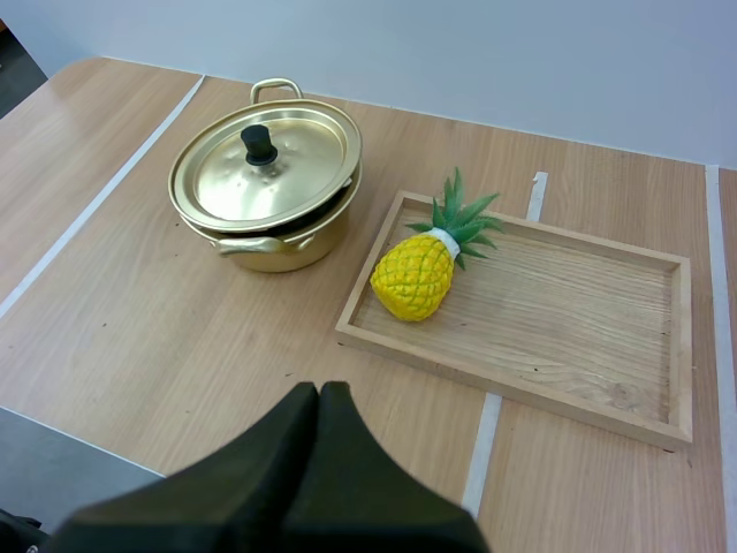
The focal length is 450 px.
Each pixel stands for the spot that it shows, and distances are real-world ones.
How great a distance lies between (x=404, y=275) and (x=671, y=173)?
0.33 meters

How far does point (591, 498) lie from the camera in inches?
11.88

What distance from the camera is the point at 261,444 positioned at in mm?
79

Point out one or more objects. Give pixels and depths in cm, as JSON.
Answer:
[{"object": "pineapple", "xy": [417, 275], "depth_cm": 33.1}, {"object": "tray", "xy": [576, 324], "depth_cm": 36.4}]

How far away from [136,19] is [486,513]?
0.67 metres

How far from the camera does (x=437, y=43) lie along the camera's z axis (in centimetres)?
45.5

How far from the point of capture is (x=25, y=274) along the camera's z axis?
0.43 metres

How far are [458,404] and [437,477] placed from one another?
55mm

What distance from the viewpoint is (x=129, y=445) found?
1.114 feet

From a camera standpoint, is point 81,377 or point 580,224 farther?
point 580,224

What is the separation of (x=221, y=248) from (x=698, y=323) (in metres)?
0.39

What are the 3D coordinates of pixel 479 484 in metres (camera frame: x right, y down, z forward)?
(0.075, 0.142, 0.311)

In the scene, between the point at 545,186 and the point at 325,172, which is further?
the point at 545,186

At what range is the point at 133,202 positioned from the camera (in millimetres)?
480

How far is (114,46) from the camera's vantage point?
61.1 cm

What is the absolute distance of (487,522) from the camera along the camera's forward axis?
29.8 centimetres

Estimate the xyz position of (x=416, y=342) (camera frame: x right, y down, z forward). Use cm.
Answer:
(3.6, 5.1, 36.3)

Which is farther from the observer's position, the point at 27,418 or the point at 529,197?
the point at 529,197
